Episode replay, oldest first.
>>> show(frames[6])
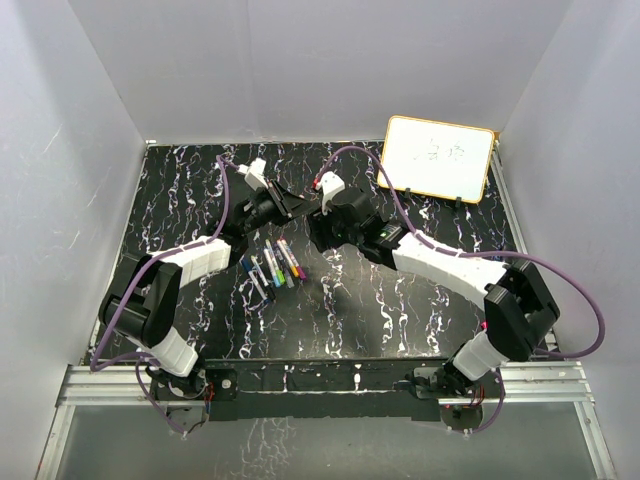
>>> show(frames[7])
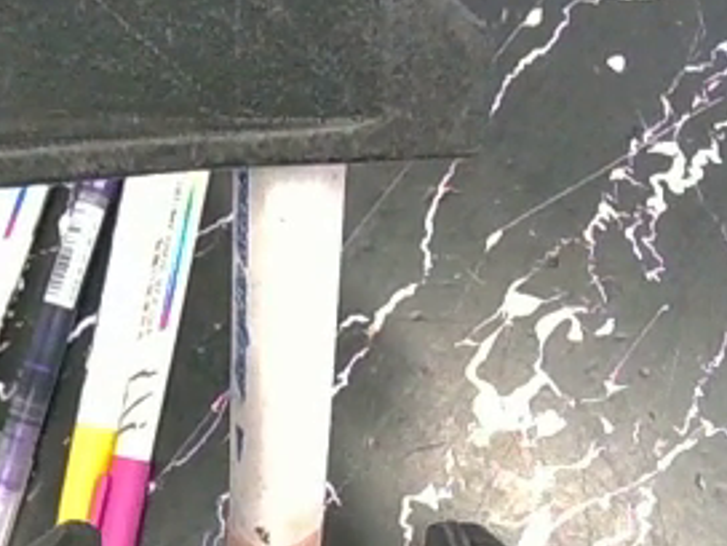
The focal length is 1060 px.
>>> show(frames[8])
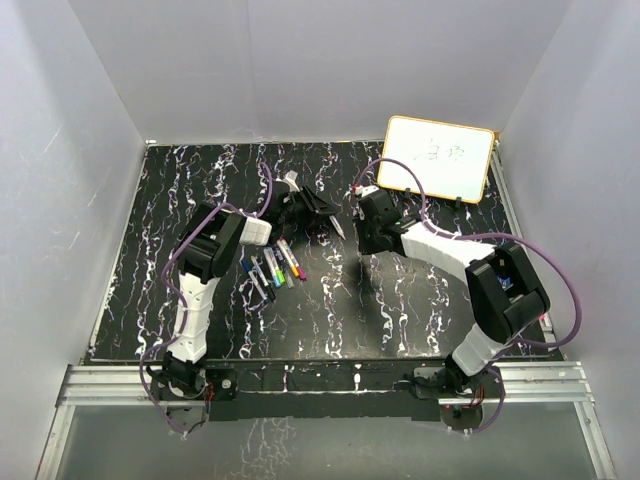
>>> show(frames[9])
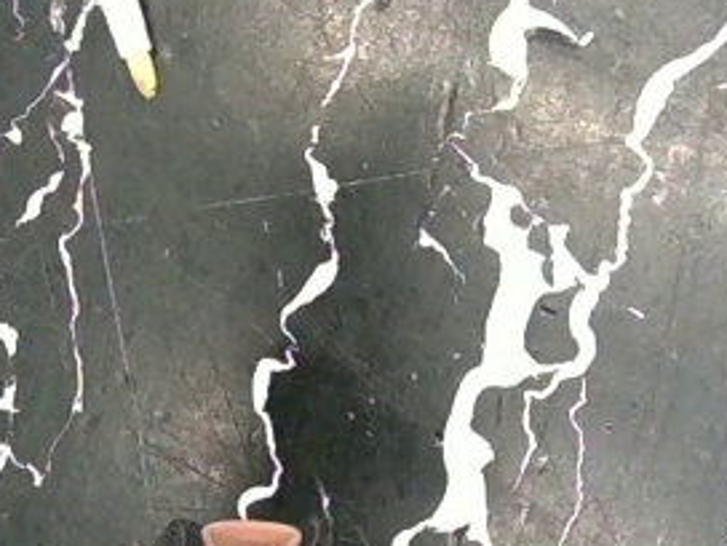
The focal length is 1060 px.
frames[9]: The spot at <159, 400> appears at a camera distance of 7.4 inches.
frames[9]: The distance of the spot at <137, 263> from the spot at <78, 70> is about 1.3 inches.
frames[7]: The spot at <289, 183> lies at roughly 5.0 inches from the camera.
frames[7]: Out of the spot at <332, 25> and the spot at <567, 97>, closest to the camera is the spot at <332, 25>.
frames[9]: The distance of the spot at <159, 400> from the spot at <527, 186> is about 2.9 inches.
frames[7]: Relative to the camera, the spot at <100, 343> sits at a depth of 11.3 inches.
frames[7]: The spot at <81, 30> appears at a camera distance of 4.0 inches.
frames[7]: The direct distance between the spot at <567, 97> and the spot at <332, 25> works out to 8.3 inches.
